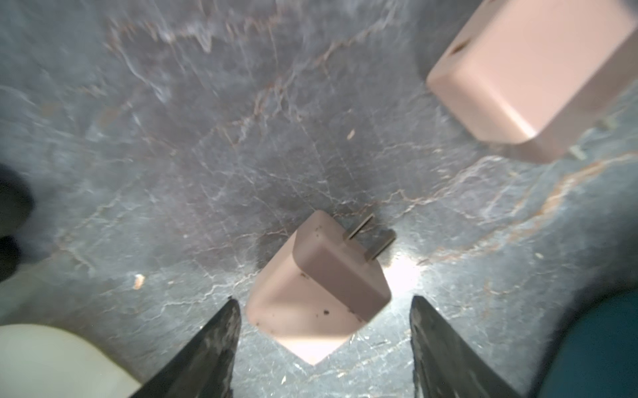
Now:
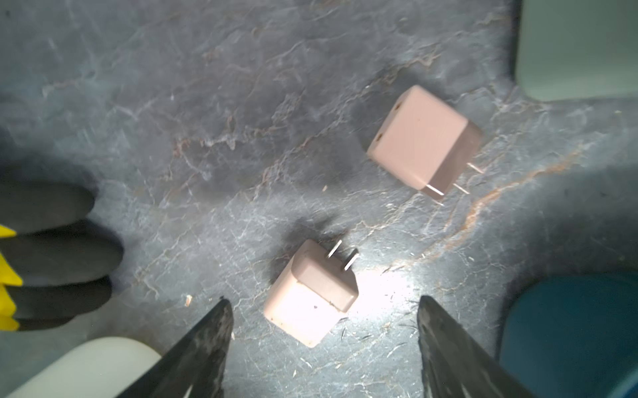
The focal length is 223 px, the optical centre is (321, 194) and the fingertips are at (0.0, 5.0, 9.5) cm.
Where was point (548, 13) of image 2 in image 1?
out of view
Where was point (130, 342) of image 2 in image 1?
[59, 333]
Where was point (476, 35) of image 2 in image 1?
out of view
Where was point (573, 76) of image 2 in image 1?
out of view
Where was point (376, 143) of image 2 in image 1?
[452, 60]
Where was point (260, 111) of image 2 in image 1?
out of view
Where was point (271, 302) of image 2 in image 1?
[260, 294]
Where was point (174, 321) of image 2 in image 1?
[119, 308]
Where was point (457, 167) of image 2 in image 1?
[588, 113]
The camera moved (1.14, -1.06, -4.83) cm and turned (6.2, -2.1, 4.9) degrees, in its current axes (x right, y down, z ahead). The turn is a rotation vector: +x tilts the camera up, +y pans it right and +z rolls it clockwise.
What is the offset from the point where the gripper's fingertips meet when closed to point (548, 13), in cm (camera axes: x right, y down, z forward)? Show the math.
Same point in image 1: out of view, so can't triangulate
Depth ≈ 10.8 cm
Right of the camera ≈ 11.1 cm
Down from the camera ≈ -8.3 cm
From the fingertips = (right, down, depth) − fingertips = (11.1, -8.3, 10.8) − (0.0, 5.0, 9.5) = (11.1, -13.3, 1.3) cm
If I closed now, would that point be between the fingertips? no
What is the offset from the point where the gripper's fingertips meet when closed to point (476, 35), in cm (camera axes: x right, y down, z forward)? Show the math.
Same point in image 1: out of view, so can't triangulate
Depth ≈ 12.7 cm
Right of the camera ≈ 8.8 cm
Down from the camera ≈ -8.5 cm
From the fingertips = (right, down, depth) − fingertips = (8.8, -8.5, 12.7) − (0.0, 5.0, 9.5) = (8.8, -13.5, 3.2) cm
If I closed now, would that point be between the fingertips? no
